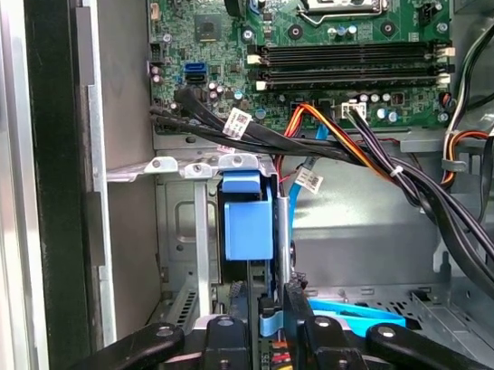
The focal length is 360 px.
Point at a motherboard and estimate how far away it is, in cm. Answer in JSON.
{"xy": [269, 23], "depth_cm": 28.9}
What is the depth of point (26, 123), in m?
0.32
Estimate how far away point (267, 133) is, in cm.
23.0
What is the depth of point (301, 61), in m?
0.28
